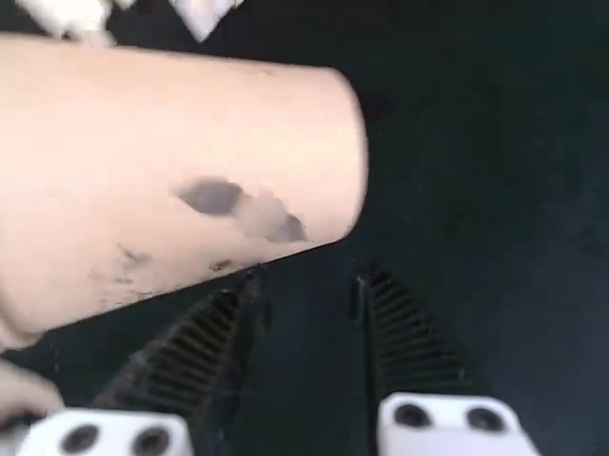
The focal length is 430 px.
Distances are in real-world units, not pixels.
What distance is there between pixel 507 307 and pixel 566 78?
0.339 ft

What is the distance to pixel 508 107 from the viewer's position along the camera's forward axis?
0.171 meters

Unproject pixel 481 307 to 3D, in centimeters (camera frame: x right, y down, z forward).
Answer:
(8.5, 4.0, 20.2)

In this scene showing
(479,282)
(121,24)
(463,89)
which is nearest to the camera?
(121,24)

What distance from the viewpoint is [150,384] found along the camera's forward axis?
0.088 metres

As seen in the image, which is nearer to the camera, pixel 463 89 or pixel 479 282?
pixel 463 89

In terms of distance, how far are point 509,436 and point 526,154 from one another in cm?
13.8

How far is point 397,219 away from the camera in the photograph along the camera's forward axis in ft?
0.579

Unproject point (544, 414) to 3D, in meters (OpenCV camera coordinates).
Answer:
(0.134, 0.106, 0.237)

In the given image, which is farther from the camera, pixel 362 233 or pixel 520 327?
pixel 520 327

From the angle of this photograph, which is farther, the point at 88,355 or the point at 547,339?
the point at 547,339

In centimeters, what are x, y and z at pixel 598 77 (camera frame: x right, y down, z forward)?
(12.2, -5.9, 17.6)

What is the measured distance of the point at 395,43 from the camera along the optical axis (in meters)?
0.152

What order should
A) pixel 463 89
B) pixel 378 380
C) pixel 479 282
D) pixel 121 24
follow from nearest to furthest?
pixel 378 380 → pixel 121 24 → pixel 463 89 → pixel 479 282

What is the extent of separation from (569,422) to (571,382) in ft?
0.098

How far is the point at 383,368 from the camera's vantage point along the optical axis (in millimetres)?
92

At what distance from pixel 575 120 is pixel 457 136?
5.4cm

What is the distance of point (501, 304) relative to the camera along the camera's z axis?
20.4 centimetres

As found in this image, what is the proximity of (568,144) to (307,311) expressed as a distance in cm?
13.0

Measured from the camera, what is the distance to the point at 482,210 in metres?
0.184

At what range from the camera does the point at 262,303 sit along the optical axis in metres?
0.126

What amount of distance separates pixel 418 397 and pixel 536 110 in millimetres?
142

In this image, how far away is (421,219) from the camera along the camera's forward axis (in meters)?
0.179
